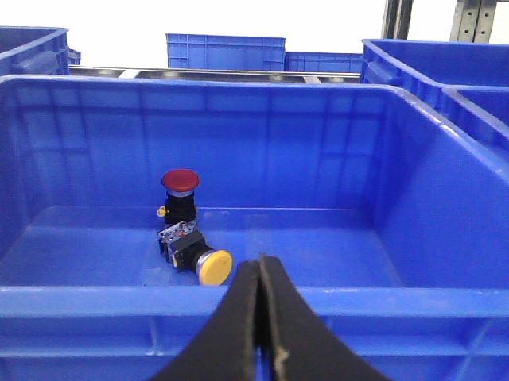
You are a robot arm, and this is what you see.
In photo terms, if a rope tied to the red button at (177, 180) is pulled leftwards, does the red button at (177, 180) move away from the centre or toward the centre?
away from the centre

To look directly at the red button at (177, 180), should a person sharing the camera's viewpoint turn left or right?
left

